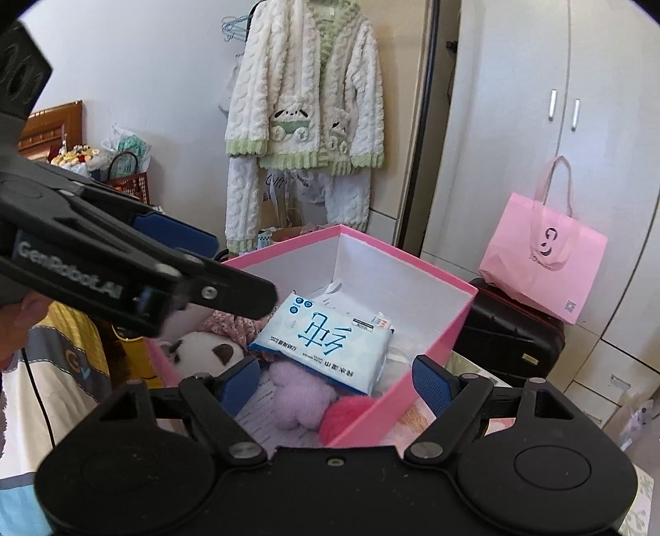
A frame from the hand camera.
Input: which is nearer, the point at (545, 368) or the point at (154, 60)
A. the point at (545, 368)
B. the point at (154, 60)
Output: A
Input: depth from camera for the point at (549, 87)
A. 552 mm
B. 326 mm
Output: A
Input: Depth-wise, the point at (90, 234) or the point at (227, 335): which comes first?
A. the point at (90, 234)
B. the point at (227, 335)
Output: A
